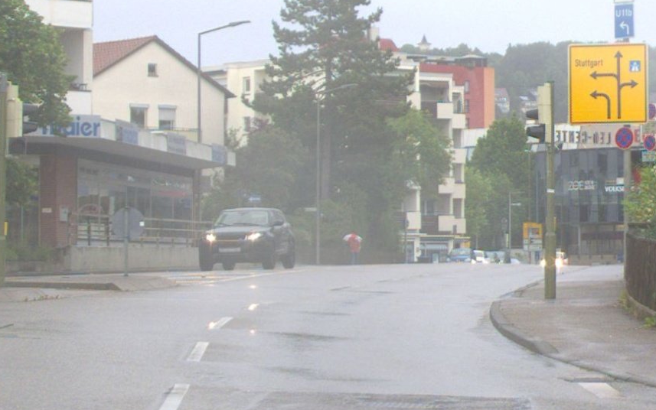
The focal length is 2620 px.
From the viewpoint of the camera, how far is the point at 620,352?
980 inches

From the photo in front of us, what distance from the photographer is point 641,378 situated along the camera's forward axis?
22.8 metres

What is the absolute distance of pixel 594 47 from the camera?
48609 millimetres

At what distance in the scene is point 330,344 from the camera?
26.2 metres

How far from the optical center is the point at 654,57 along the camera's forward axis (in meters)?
48.3

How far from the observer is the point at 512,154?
1911 inches

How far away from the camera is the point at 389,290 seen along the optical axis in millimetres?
48694
